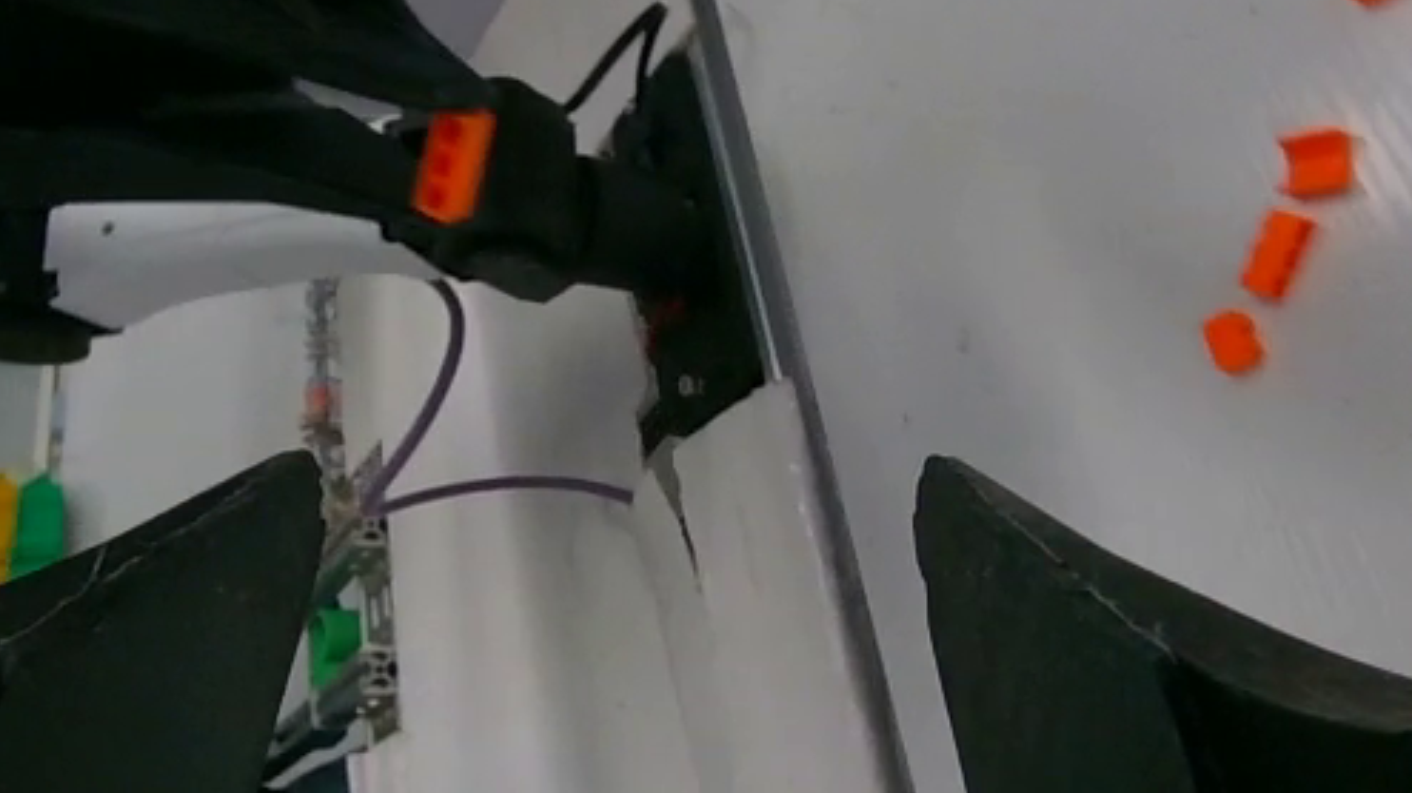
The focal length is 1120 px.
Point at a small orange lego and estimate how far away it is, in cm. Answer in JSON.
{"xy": [1282, 241], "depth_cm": 31.0}
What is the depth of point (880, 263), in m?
0.457
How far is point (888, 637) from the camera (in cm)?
42.9
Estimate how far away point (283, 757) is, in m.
1.028
